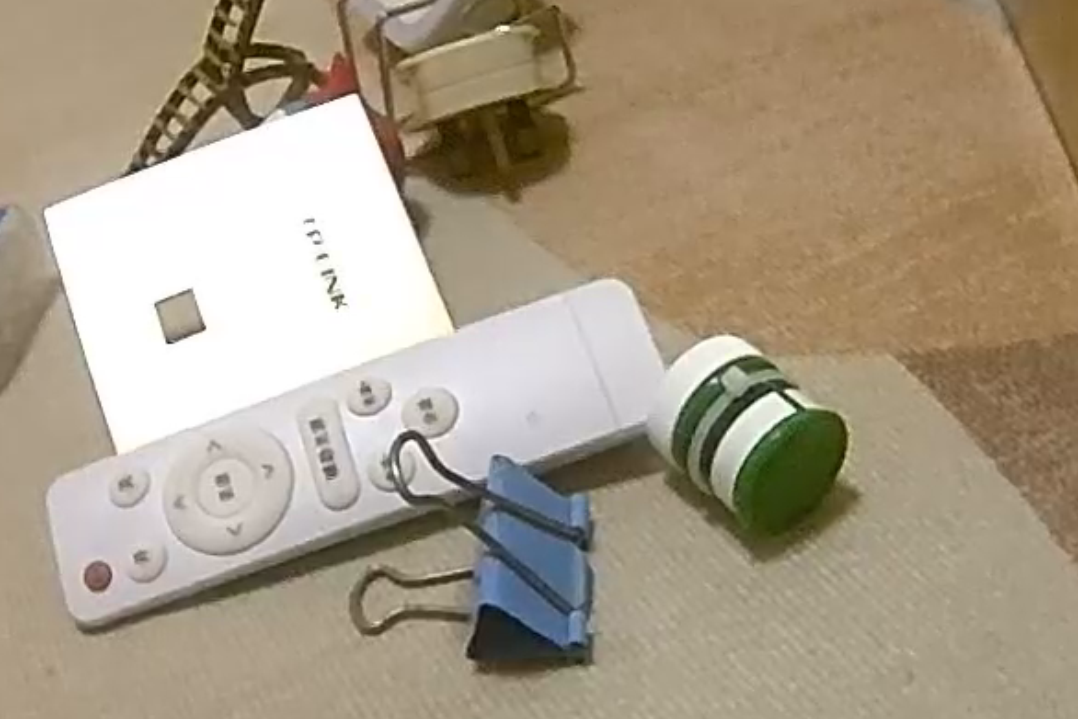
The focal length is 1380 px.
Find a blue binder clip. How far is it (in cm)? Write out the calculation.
Location: (528, 582)
Edge pixels: (467, 636), (509, 459)
Size in pixels = √((509 − 467)² + (636 − 459)²) = 182 px
Physical size ≈ 3.8 cm
Depth = focal length × physical size ÷ size in pixels = 1380 × 3.8 ÷ 182 = 28.8 cm
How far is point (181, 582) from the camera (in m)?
0.289
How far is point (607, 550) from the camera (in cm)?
29.3
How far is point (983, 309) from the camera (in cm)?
33.4
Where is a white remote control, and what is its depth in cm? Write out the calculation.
Location: (273, 480)
Edge pixels: (55, 558), (653, 345)
Size in pixels = √((653 − 55)² + (558 − 345)²) = 635 px
Physical size ≈ 14.4 cm
Depth = focal length × physical size ÷ size in pixels = 1380 × 14.4 ÷ 635 = 31.3 cm
